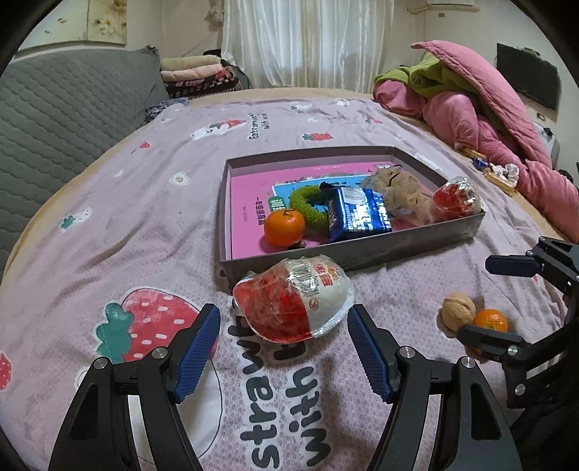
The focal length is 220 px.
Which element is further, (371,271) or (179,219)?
(179,219)

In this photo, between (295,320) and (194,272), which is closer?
(295,320)

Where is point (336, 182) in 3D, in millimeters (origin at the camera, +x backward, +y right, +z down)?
(-297, 70, -92)

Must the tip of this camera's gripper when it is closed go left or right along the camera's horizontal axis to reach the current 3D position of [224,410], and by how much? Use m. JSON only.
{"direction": "left", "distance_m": 0.038}

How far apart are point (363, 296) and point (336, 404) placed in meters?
0.085

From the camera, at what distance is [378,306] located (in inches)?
6.33

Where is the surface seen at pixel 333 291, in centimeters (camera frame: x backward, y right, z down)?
(-12.5, 2.7, 2.5)

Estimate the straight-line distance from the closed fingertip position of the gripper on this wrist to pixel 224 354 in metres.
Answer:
0.054

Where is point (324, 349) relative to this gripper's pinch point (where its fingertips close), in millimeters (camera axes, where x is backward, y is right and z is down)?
(-11, 26, 34)

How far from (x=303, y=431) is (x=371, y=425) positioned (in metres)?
0.043

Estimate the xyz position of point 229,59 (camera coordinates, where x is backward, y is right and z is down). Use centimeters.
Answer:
(-175.0, -62.3, -208.0)

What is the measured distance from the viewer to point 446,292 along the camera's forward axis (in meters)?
0.165

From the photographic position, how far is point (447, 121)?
19.82 inches

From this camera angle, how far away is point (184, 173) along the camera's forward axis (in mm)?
326

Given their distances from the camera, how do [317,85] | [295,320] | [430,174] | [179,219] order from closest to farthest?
[295,320], [179,219], [430,174], [317,85]

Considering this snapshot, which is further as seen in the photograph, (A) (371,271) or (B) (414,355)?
(A) (371,271)

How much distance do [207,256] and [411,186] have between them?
0.737 ft

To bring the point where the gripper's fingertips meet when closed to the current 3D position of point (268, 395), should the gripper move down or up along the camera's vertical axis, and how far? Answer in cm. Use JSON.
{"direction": "down", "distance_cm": 5.8}

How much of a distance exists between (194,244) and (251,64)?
2672 millimetres

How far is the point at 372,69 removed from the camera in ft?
6.812

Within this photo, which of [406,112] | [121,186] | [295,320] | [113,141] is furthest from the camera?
[406,112]

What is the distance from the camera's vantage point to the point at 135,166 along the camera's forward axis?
38.1 cm

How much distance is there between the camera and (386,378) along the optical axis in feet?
0.208

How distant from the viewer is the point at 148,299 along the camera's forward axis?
158 mm

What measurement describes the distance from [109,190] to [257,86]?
250.8 cm

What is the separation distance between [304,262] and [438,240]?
0.158 metres

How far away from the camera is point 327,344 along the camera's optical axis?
14.3 cm
